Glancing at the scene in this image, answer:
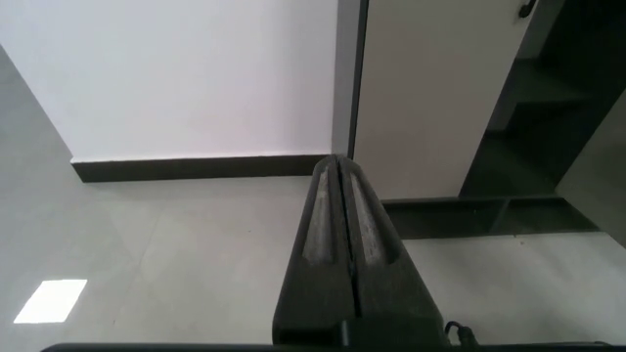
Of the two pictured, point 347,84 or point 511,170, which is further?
point 511,170

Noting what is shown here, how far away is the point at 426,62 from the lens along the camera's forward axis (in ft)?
1.478

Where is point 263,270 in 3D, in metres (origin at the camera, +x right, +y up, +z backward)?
(-0.101, -0.187, -0.670)

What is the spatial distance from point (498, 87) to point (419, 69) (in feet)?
0.451

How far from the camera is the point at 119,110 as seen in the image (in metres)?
0.734

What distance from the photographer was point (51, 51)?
63.9cm

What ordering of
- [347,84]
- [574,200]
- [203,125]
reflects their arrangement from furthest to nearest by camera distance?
[203,125] → [574,200] → [347,84]

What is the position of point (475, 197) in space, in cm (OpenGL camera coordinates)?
(33.4, -3.3, -65.0)

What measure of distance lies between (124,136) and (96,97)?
0.353ft

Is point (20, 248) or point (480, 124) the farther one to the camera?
point (20, 248)

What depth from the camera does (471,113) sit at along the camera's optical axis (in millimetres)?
517

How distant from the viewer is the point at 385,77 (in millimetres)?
460

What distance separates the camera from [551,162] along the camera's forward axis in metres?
0.669

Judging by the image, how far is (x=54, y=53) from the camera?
642 millimetres

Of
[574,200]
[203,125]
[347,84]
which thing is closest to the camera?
[347,84]

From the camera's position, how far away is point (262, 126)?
798mm

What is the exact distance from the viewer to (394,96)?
482 mm

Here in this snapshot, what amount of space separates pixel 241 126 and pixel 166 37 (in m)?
0.246

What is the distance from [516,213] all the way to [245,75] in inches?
27.58

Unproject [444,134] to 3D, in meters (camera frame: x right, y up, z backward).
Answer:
(0.224, 0.078, -0.538)

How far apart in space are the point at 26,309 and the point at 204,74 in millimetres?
571

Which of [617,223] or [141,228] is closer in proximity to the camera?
[617,223]

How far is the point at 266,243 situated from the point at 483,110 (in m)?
0.502
